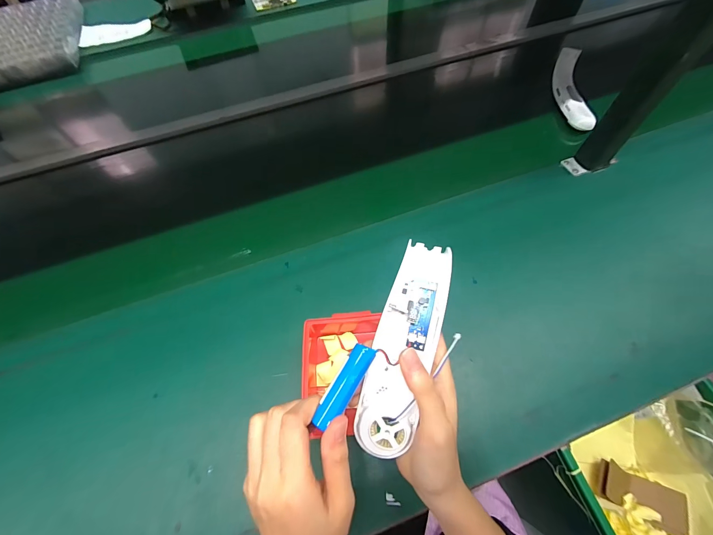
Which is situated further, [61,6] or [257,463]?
[61,6]

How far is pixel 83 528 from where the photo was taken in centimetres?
34.9

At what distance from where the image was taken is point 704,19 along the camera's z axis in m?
0.356

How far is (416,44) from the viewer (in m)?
1.119

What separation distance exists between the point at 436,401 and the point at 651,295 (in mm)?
458

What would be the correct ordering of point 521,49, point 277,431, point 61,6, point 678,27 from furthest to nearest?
point 521,49 > point 61,6 > point 678,27 > point 277,431

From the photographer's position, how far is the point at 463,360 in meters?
0.414

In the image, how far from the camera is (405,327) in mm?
258

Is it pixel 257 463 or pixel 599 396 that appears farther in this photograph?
pixel 599 396

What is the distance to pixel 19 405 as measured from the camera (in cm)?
41.4

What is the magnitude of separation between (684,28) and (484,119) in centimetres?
139.2

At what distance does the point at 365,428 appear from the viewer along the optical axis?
255 mm

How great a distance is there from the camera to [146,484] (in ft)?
1.197

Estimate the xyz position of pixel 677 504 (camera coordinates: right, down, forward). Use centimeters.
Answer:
(57.1, 42.1, 53.6)

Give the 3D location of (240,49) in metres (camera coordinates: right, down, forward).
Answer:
(-0.394, -0.741, 1.025)

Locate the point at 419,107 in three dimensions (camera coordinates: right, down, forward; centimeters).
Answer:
(27.6, -70.5, 133.1)

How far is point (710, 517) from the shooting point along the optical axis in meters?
0.521

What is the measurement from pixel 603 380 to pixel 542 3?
141.1cm

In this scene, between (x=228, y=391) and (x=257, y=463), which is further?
(x=228, y=391)

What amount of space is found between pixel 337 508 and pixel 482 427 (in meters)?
0.243

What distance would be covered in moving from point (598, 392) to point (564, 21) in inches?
62.31

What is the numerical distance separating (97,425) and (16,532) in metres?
0.124

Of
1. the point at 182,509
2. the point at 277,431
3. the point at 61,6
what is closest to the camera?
the point at 277,431
